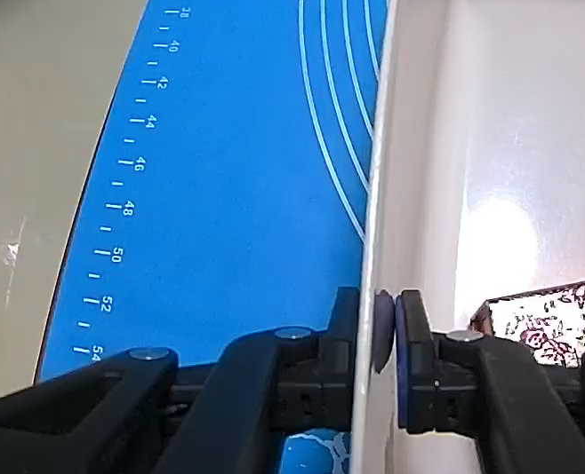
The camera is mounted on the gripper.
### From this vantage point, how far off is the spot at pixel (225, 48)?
27.8 cm

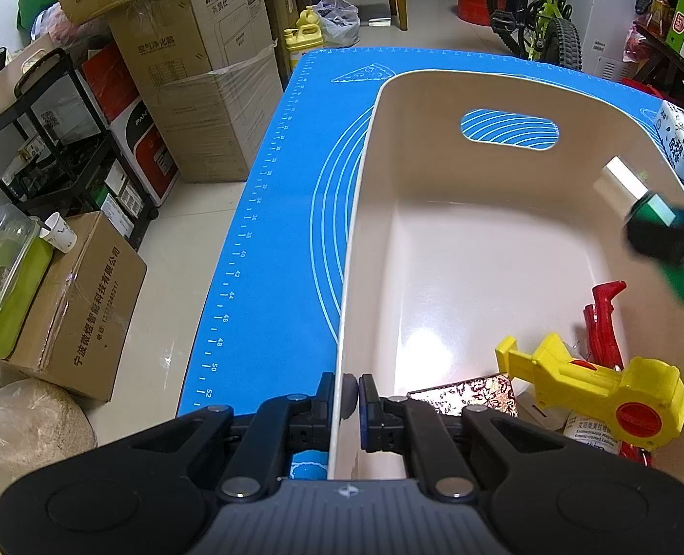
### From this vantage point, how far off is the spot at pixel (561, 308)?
23.9 cm

